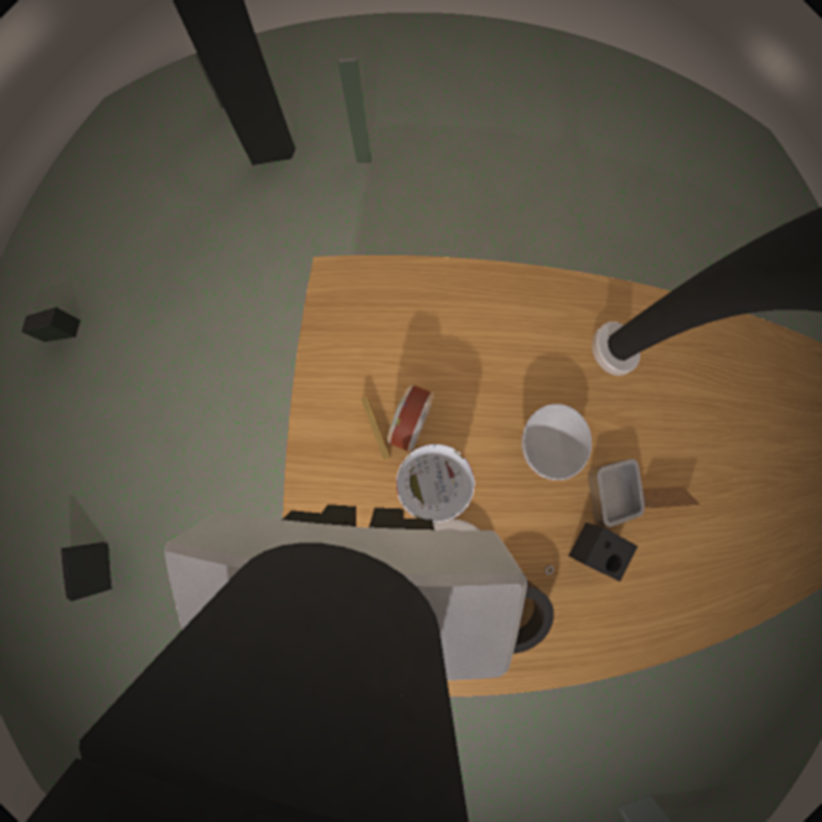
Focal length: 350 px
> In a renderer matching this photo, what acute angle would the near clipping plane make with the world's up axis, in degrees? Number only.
80
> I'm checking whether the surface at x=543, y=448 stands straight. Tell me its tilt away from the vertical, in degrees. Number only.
90
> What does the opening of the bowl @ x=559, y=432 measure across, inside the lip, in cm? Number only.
10.1
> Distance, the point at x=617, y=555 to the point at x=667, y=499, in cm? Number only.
13.2
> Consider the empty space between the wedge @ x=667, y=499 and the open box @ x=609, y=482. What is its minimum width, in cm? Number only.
0.8
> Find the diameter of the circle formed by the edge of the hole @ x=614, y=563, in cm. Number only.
2.9
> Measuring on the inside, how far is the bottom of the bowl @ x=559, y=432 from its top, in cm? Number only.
4.5
